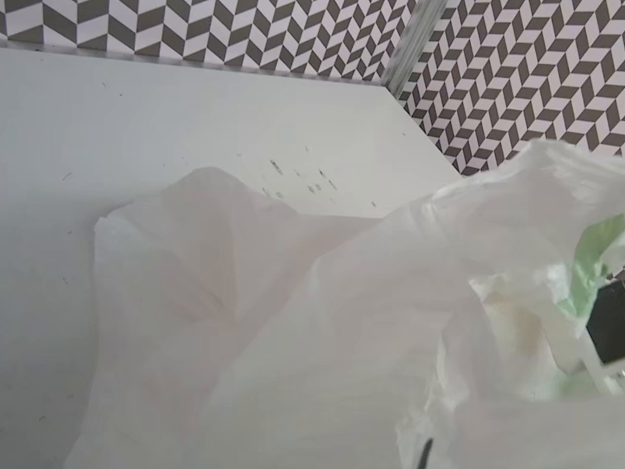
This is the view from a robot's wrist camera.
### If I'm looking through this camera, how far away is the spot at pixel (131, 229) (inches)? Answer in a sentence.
The spot at pixel (131, 229) sits 13.9 inches from the camera.

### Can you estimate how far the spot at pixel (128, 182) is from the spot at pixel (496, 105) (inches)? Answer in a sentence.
The distance separating the spot at pixel (496, 105) and the spot at pixel (128, 182) is roughly 20.4 inches.

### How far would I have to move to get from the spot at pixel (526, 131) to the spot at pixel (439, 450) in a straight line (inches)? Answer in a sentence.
distance from the spot at pixel (526, 131) to the spot at pixel (439, 450) is roughly 24.0 inches

